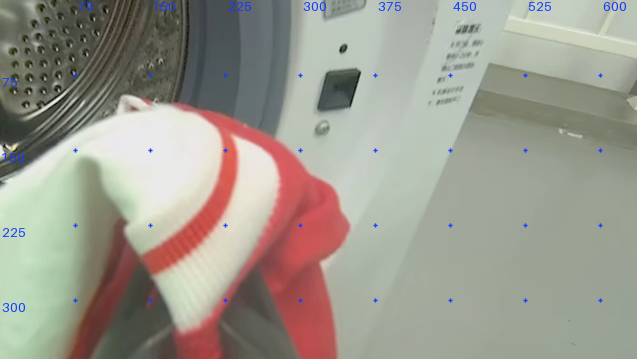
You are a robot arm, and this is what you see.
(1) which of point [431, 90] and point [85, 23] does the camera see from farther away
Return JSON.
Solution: {"result": "point [85, 23]"}
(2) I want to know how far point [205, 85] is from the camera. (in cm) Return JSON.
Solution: {"result_cm": 29.7}
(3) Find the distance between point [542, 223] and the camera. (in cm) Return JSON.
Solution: {"result_cm": 119.5}
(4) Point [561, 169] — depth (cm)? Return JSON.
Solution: {"result_cm": 140.3}
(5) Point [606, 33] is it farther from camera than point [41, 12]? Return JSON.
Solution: {"result": true}
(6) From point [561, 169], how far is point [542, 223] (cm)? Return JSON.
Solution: {"result_cm": 26.5}
